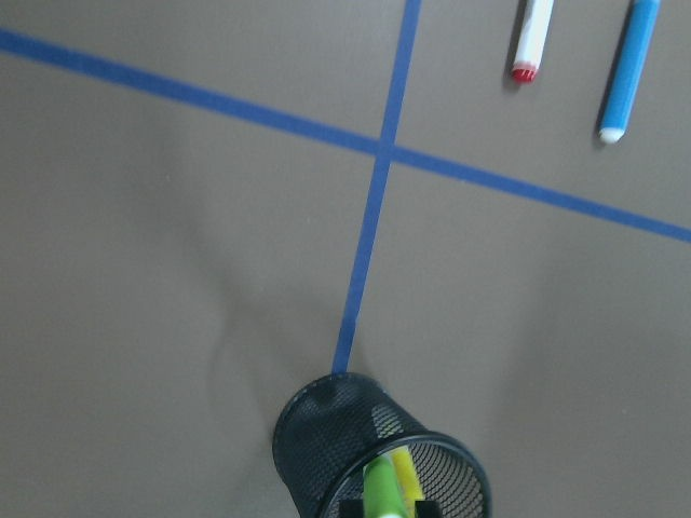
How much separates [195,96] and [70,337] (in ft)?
0.461

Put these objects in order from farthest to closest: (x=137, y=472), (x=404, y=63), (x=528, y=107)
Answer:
1. (x=528, y=107)
2. (x=404, y=63)
3. (x=137, y=472)

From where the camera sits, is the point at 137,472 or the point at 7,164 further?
the point at 137,472

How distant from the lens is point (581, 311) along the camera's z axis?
14.47 inches

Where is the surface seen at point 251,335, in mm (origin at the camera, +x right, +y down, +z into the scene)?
(-55, 45, 287)

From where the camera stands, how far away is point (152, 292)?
0.874 feet

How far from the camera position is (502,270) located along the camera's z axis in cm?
34.0

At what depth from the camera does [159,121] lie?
258 mm

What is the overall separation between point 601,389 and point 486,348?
115 mm

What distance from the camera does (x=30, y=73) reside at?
0.237 metres

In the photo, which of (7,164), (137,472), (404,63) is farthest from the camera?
(404,63)

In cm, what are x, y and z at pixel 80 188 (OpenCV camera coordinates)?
(-13.3, -3.5, 24.9)

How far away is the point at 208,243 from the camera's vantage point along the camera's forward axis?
27.3cm

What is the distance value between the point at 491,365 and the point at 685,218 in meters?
0.204

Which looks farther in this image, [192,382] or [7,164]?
[192,382]

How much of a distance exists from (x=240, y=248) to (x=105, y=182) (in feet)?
0.249

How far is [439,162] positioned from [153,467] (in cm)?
24.6

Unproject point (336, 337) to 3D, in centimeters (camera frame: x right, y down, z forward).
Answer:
(-0.6, 4.9, 30.5)

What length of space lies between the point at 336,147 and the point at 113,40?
126 millimetres

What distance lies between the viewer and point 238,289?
0.923 ft

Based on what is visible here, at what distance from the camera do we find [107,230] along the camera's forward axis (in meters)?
0.256

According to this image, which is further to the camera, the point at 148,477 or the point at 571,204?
the point at 571,204

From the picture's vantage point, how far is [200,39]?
0.260 m
